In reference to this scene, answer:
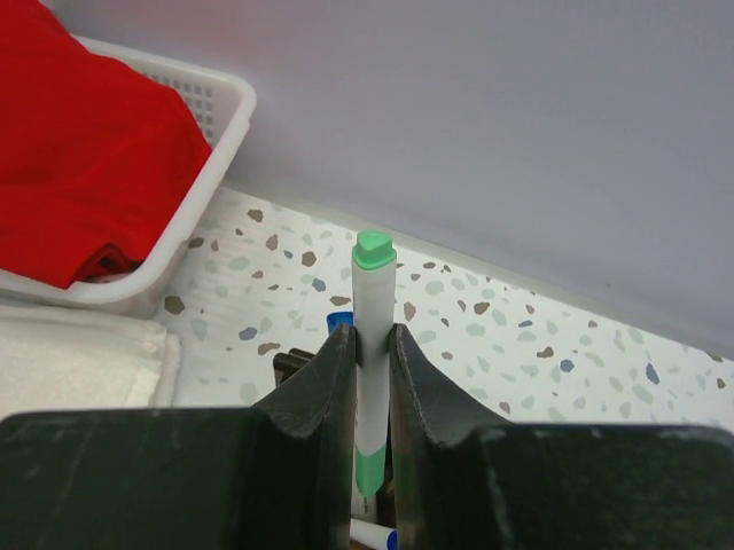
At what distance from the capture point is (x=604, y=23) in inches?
11.90

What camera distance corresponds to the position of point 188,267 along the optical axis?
16.47 inches

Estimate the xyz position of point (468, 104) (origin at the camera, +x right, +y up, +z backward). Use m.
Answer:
(0.077, 0.147, -0.374)

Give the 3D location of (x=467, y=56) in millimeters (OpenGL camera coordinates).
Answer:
(70, 174, -346)

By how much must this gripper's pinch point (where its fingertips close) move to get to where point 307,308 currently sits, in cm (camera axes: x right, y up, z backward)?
(-6.1, -0.7, -26.5)

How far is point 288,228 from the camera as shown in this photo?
1.530 ft

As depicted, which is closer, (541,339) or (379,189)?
(541,339)

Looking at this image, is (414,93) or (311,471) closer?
(311,471)

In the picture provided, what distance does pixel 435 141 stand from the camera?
1.341ft

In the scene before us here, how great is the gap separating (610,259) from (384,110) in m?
0.266

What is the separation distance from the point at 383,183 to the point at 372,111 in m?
0.079

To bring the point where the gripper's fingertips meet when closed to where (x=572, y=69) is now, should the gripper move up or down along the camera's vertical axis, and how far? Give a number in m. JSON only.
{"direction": "up", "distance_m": 0.175}

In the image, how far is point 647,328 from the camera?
0.471 m

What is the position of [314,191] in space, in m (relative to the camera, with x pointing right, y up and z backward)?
(-0.068, 0.099, -0.499)

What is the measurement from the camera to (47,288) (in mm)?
266

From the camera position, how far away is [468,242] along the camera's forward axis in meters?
0.487

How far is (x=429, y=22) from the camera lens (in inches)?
13.19

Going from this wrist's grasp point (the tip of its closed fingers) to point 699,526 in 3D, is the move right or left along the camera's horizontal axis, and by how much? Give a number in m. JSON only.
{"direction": "right", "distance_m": 0.023}

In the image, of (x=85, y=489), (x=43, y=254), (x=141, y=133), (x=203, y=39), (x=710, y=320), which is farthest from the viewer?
(x=710, y=320)

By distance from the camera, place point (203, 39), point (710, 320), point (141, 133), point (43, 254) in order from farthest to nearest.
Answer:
point (710, 320), point (203, 39), point (141, 133), point (43, 254)

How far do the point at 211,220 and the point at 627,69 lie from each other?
383mm

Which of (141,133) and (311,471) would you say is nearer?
(311,471)

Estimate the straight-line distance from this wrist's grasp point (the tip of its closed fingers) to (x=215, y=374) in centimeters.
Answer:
25.7

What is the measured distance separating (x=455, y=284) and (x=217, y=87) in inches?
11.76

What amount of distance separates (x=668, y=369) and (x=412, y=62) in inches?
14.94

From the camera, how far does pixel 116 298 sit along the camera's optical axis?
277mm

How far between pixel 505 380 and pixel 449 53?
0.279 m
